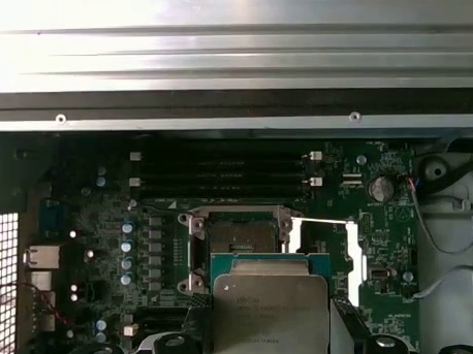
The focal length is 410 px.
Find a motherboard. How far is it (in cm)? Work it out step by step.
Position in the image: (139, 210)
Opposite edges: (57, 244), (415, 236)
Apparent size = √((415 − 57)² + (244 − 236)²) = 358 px
Physical size ≈ 28.6 cm
Distance = focal length × physical size ÷ apparent size = 410 × 28.6 ÷ 358 = 32.8 cm
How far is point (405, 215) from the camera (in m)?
0.333
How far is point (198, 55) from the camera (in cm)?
36.7
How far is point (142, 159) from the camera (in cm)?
33.1
